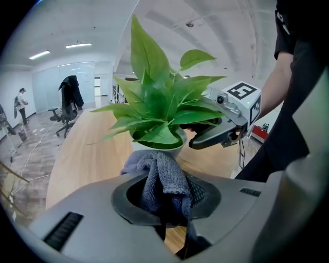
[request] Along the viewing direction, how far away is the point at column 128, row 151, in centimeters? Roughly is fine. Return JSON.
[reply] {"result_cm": 22}
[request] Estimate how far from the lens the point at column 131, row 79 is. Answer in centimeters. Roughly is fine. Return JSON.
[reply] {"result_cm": 66}
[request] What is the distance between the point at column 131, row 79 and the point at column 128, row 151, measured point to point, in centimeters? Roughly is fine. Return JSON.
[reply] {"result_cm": 76}
